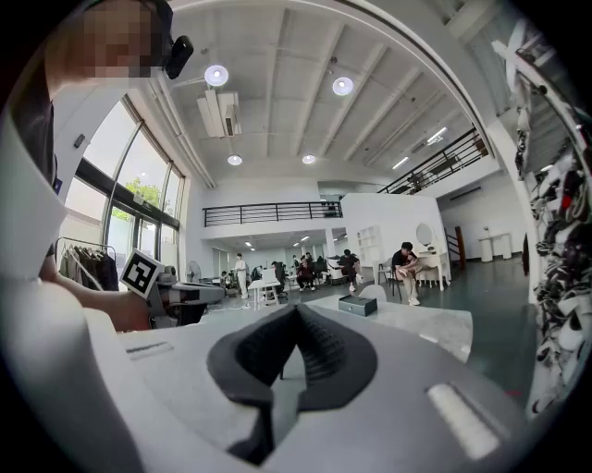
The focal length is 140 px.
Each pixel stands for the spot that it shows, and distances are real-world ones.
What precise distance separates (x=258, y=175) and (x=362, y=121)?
5177mm

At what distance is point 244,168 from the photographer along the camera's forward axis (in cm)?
585.6

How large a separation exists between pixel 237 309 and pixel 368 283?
4190mm

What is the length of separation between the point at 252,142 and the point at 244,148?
18.51 inches

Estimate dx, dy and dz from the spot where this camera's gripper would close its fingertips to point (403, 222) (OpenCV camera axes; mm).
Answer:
(3046, -433, 3275)

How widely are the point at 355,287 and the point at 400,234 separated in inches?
83.21

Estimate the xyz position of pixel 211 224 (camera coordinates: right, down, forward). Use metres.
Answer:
(-3.477, -0.432, 5.151)

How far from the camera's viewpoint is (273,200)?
5.849 m

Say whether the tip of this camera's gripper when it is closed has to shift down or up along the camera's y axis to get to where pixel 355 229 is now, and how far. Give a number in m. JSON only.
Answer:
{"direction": "up", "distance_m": 0.294}

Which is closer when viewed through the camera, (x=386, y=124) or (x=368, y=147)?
(x=386, y=124)

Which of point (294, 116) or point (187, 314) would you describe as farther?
point (294, 116)

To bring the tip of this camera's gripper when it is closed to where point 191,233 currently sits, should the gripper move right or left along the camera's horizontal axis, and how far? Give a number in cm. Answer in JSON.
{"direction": "left", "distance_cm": 361.6}

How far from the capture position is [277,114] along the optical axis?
405.7cm

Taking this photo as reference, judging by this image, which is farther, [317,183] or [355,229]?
[317,183]

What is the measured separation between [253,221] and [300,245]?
326.5 centimetres

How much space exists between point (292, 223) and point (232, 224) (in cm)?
244.9

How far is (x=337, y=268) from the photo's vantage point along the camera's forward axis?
484.9 cm

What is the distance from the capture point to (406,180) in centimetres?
456.0

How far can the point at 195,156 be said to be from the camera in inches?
141.55

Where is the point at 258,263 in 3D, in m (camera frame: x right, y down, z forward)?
(-2.048, 1.518, 7.240)

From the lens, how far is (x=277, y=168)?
6191 millimetres

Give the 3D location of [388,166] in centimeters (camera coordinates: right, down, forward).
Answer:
(583.3, -436.4, 734.7)

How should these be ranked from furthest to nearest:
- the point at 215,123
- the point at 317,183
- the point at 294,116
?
the point at 317,183, the point at 294,116, the point at 215,123

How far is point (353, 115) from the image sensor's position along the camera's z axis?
4419mm

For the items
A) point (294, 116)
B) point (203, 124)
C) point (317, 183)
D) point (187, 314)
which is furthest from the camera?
point (317, 183)

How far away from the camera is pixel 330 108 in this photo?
4.098 meters

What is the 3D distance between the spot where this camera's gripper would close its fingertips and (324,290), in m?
4.839
